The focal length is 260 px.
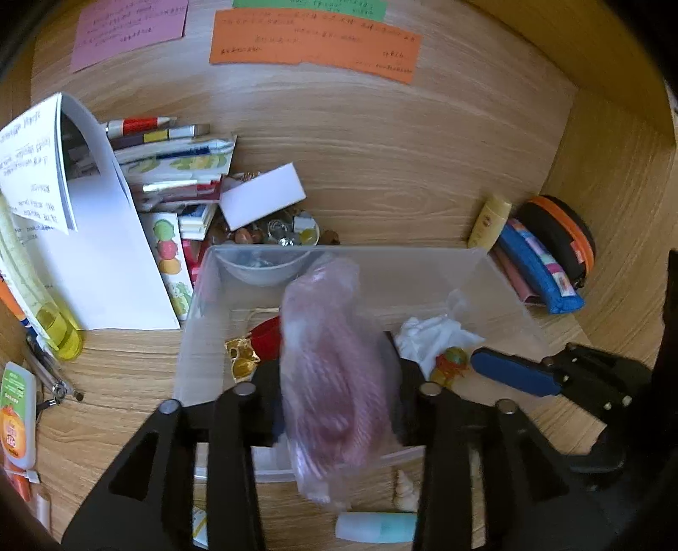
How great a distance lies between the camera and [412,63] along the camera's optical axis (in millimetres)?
201

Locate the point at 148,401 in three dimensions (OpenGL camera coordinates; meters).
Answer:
(-0.154, -0.103, -0.150)

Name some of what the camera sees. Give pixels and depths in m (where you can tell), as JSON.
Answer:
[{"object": "clear bin", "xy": [500, 276]}, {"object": "pink yarn bag", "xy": [335, 382], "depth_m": 0.082}]

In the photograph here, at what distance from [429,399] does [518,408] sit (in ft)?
0.105

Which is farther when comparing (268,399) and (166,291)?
(166,291)

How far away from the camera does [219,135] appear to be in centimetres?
19.3

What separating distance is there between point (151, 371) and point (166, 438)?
0.168 meters

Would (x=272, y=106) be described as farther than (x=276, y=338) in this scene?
Yes

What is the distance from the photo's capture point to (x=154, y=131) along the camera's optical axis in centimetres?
15.6

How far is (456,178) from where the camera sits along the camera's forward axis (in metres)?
0.318

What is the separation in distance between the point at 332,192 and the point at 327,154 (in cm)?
4.7

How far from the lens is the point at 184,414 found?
0.066 meters

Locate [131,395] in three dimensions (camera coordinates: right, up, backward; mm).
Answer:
(-173, -101, -147)

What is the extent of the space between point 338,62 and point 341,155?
0.105m

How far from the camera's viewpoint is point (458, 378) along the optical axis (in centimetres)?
15.0

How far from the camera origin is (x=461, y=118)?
25.5cm

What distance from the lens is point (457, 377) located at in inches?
5.90

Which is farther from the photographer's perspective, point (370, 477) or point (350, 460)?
point (370, 477)
